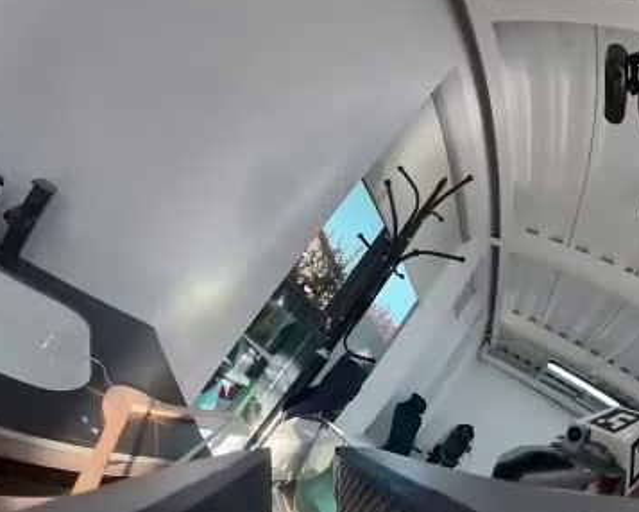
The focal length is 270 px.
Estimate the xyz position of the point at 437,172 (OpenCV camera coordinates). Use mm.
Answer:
(767, -565, 1745)

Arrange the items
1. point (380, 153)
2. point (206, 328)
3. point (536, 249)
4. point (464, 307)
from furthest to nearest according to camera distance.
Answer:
1. point (464, 307)
2. point (536, 249)
3. point (380, 153)
4. point (206, 328)

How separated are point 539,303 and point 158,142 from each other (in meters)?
3.541

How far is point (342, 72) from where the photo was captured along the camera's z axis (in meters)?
0.868

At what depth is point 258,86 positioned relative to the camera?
0.701m

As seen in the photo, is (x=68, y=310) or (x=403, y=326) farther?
(x=403, y=326)

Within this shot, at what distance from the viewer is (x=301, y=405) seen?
27.23 inches

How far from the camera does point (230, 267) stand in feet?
2.540

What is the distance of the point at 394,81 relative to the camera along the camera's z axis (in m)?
1.037

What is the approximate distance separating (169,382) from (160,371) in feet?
0.114

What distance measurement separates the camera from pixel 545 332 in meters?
2.774

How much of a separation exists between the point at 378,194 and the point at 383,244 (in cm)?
45.1

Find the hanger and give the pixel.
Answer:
(108, 430)

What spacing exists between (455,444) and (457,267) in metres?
2.344

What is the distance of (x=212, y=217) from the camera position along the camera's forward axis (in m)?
0.704

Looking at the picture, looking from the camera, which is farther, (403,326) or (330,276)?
(403,326)

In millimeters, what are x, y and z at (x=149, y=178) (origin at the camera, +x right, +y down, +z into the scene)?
(-390, -199, 579)

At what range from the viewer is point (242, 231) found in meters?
0.777
